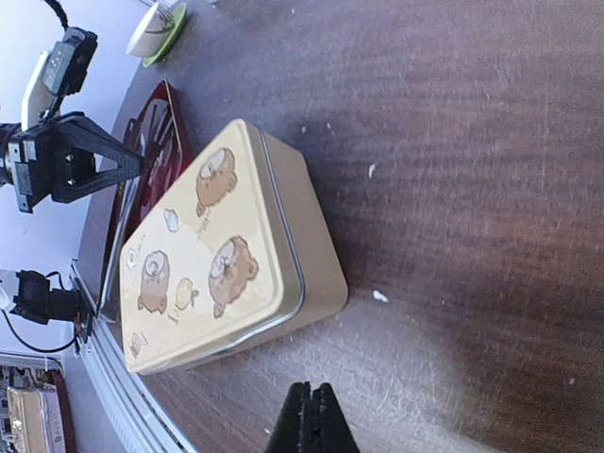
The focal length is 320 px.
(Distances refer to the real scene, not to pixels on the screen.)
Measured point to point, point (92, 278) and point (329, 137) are 52.8 cm apart.
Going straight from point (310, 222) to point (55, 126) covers 21.2 cm.
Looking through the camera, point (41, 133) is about 17.4 cm away.
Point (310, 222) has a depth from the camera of 16.8 cm.
